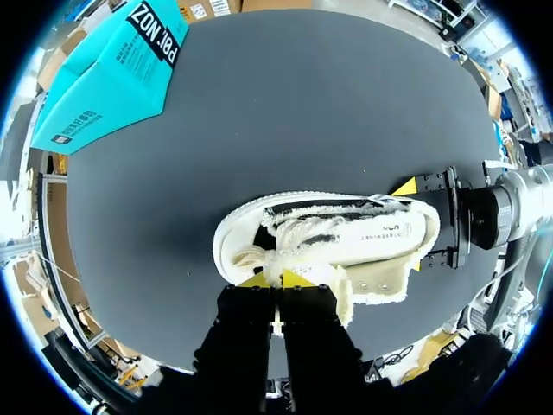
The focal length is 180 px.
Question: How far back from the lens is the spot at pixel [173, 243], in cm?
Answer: 20.4 cm

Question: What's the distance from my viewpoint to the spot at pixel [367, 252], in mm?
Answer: 174 mm

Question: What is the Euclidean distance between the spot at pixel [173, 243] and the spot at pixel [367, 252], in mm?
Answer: 233 mm

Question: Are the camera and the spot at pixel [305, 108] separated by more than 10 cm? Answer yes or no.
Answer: yes

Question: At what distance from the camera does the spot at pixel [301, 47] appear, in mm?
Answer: 202 mm

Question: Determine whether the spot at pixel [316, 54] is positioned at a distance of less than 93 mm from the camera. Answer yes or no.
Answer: no

